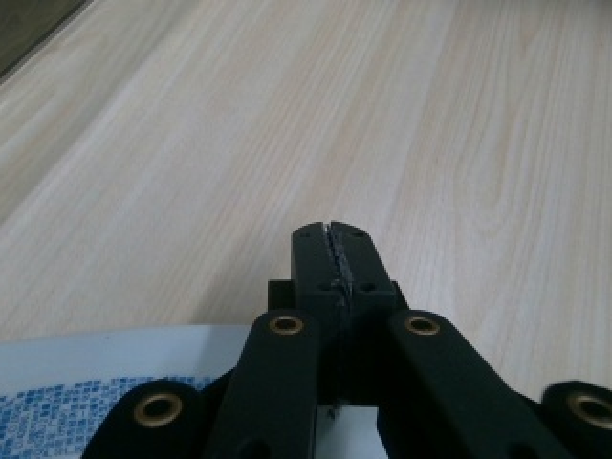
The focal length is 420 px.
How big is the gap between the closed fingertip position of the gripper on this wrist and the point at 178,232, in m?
0.049

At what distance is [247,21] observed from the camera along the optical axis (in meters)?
0.176

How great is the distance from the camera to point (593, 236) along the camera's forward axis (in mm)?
169

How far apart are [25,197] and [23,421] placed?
6.4 centimetres

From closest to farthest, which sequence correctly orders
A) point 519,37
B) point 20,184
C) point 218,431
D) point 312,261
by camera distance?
point 218,431 < point 312,261 < point 20,184 < point 519,37

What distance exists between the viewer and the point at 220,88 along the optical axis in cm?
15.8

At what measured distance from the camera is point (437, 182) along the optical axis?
16.2cm

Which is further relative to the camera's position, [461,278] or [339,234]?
[461,278]

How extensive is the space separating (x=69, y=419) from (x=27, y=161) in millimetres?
81

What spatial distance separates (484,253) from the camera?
0.153 meters

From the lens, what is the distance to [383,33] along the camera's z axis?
0.193 metres

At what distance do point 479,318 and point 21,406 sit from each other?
5.36 inches

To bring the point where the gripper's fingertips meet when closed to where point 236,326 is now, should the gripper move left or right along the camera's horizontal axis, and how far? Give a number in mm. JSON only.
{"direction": "left", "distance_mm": 26}

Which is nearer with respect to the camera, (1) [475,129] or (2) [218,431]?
(2) [218,431]

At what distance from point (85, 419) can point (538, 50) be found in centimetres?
24.7

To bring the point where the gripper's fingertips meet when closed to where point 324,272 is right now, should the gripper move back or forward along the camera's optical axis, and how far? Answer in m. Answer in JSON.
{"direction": "back", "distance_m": 0.029}

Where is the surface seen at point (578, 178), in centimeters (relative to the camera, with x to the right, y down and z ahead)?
(11.6, -2.2, 18.1)

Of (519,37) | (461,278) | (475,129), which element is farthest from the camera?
(519,37)

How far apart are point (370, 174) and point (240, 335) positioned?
76 mm

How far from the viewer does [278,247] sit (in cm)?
13.5

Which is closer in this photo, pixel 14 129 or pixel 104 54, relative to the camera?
pixel 14 129

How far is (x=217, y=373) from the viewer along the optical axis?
11.5 centimetres

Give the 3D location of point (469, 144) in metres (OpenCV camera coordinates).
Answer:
(0.068, -0.035, 0.175)

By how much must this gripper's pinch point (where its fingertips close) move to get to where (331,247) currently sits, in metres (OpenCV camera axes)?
(0.000, -0.003, -0.019)

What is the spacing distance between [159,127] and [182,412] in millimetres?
114

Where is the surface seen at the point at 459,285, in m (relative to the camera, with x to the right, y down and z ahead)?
(0.053, 0.020, 0.145)

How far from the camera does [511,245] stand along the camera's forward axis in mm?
158
